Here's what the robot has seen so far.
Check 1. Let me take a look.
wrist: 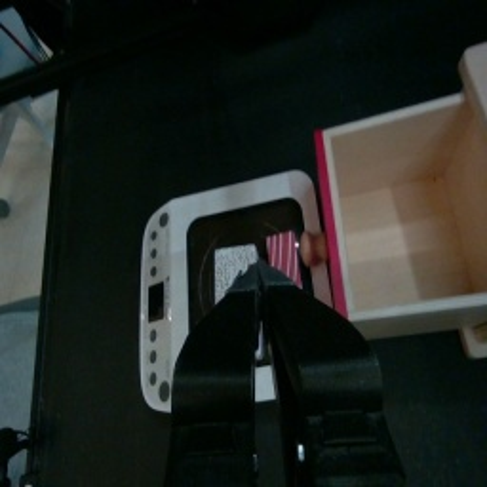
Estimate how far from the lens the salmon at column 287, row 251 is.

0.274 m

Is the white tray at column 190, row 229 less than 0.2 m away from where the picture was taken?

no

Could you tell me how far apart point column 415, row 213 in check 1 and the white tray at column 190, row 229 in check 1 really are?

0.221 m

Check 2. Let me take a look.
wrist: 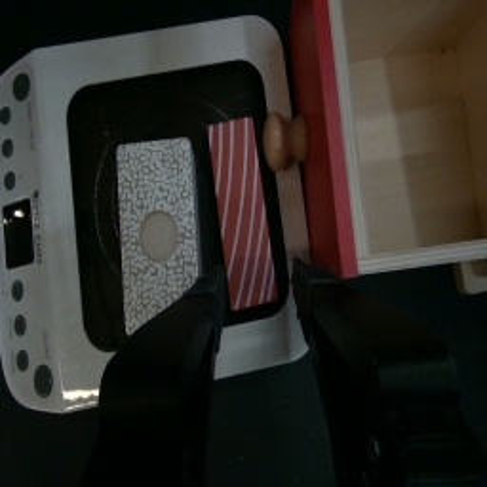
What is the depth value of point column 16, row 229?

0.170 m

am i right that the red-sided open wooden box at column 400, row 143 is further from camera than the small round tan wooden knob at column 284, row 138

yes

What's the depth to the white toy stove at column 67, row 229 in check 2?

0.168 m

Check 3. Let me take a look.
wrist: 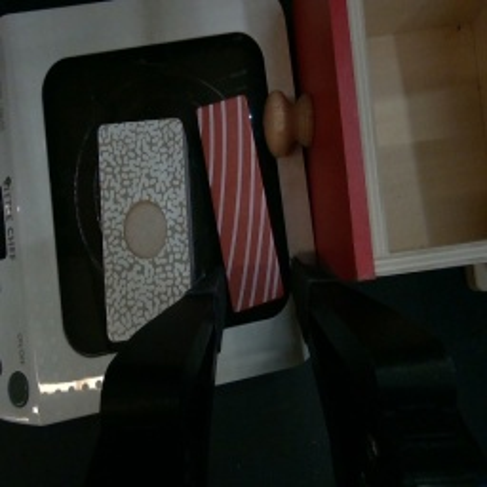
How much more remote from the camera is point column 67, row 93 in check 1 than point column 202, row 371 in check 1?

0.357 m

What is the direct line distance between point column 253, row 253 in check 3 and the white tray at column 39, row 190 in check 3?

0.112 m

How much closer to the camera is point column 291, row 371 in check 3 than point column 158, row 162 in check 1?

0.185 m

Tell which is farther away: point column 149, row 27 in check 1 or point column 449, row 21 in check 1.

point column 149, row 27 in check 1

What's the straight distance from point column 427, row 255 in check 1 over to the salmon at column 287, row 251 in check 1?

0.128 m

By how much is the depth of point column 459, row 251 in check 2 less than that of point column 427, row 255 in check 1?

0.151 m

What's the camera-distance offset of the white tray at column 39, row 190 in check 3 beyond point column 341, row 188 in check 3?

0.044 m

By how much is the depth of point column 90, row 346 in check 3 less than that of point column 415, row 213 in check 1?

0.135 m

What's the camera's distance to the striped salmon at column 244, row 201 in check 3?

0.149 m

